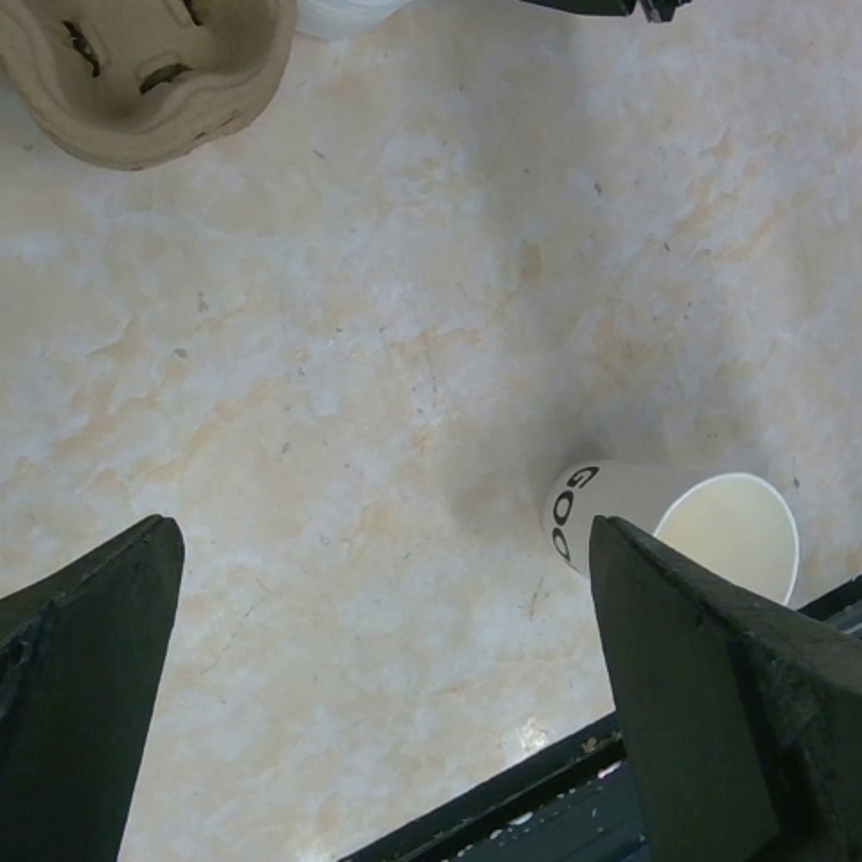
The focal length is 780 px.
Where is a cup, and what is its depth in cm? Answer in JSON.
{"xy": [715, 512], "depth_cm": 38.8}
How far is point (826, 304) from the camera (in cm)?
48.8
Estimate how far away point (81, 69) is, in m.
0.293
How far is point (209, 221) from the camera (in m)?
0.363
